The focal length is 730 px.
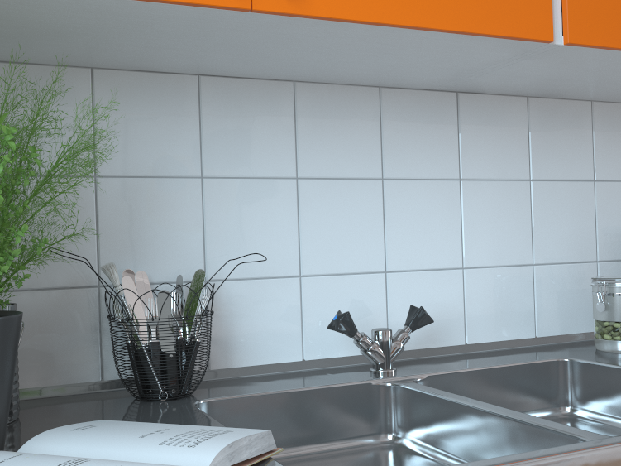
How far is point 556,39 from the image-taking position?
1216mm

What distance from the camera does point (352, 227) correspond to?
1.44 metres

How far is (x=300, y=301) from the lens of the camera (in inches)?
54.8

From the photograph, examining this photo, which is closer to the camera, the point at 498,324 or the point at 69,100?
the point at 69,100

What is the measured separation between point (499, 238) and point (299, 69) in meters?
0.59

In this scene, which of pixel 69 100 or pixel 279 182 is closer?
pixel 69 100

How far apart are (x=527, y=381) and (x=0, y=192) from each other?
3.37ft

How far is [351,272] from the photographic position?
56.6 inches

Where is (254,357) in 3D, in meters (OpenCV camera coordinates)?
(-0.10, 0.23, 1.35)

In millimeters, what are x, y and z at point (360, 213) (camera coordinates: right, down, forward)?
(98, -37, 1448)

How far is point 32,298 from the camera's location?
119cm

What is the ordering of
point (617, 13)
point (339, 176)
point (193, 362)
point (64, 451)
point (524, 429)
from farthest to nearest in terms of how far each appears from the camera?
point (339, 176) → point (617, 13) → point (193, 362) → point (524, 429) → point (64, 451)

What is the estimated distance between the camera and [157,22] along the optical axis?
1.02m

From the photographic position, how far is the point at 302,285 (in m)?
1.39

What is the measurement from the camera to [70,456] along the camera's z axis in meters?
0.73

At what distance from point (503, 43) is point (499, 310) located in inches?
24.3

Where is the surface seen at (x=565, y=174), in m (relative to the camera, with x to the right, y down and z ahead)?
(0.58, -0.13, 1.67)

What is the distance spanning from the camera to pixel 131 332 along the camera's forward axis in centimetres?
109

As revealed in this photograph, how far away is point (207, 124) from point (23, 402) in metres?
0.57

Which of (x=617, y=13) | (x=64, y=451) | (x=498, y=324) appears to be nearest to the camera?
(x=64, y=451)

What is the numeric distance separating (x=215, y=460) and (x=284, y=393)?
0.50 m

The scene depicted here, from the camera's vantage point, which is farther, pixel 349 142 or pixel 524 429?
pixel 349 142

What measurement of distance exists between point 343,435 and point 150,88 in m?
0.69
